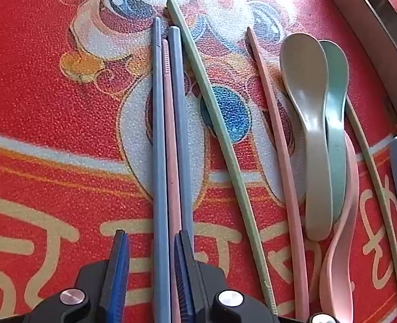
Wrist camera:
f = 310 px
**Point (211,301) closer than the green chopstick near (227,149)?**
Yes

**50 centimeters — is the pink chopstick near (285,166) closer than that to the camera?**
Yes

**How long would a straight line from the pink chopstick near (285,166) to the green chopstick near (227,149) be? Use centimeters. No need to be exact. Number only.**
4

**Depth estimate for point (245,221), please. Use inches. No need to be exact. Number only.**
6

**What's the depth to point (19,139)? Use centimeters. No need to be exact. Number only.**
14

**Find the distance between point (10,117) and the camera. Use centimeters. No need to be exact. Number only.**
14

